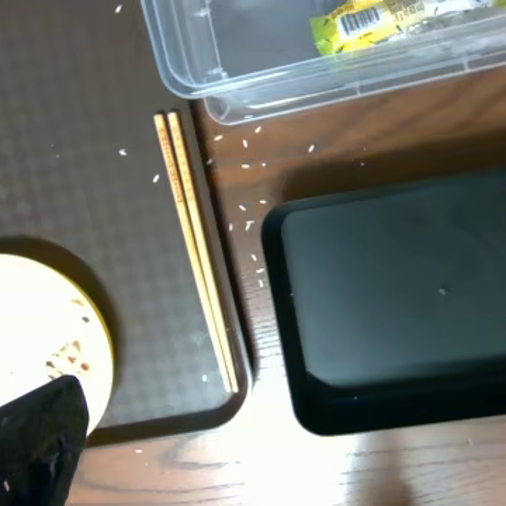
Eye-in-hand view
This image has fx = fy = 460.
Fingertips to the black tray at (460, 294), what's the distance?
11.9in

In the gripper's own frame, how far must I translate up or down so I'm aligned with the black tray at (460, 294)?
down by 4.5in

